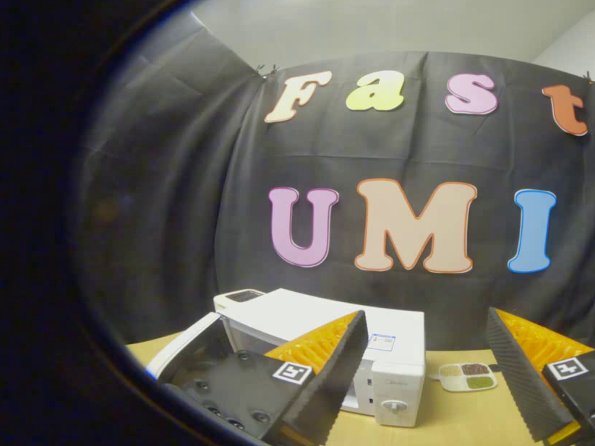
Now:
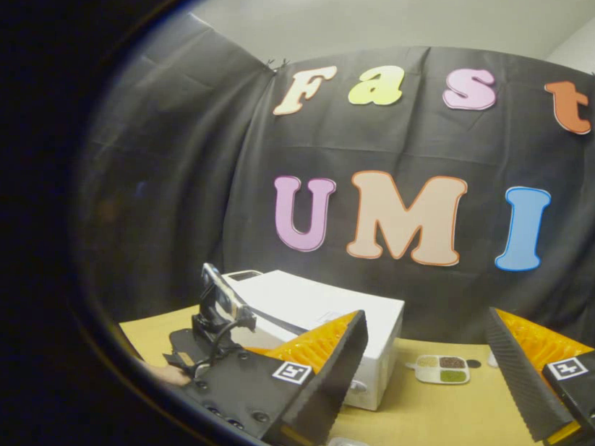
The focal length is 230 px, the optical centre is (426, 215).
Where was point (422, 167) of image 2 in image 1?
[430, 173]
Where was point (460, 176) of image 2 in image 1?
[469, 181]
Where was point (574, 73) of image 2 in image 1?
[567, 76]
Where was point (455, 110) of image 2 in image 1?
[459, 115]
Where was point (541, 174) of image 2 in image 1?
[546, 176]
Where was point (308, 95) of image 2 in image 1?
[302, 101]
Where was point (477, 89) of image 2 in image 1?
[478, 93]
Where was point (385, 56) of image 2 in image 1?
[382, 61]
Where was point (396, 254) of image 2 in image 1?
[408, 264]
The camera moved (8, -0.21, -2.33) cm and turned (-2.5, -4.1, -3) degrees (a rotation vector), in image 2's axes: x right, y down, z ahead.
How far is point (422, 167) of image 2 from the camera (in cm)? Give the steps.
Match in image 1: (430, 173)
Lens distortion: too large to triangulate
Depth ≈ 70.2 cm
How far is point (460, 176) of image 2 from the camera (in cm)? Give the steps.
Match in image 1: (469, 181)
Lens distortion: too large to triangulate
Depth ≈ 69.4 cm
